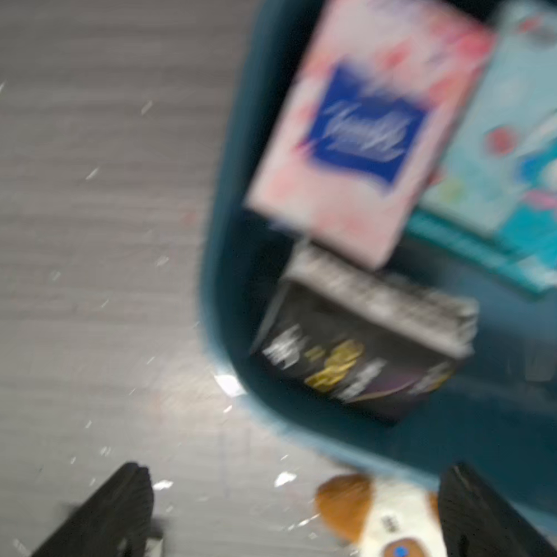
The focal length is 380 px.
(1) How far is the pink pack seen at (366,119) from my fingertips?
Solution: 9.6 cm
(2) To point directly at the light teal cartoon pack seen at (540,131), which way does the arm need to shift in the wrist camera view, upward or downward?
Solution: up
(3) In which direction and by how much should the end effector translate sideways to align with the light teal cartoon pack seen at (540,131)?
Solution: right by 6.8 cm
(4) The black pack seen at (354,356) — how far ahead of the fingertips along the approach axis?
Solution: 3.8 cm
(5) What is the depth gap between the gripper fingertips and the light teal cartoon pack seen at (540,131), along the approach direction only?
Solution: 5.4 cm
(6) Does reaching the black pack seen at (354,356) mean moving the hand left or right?
Solution: right
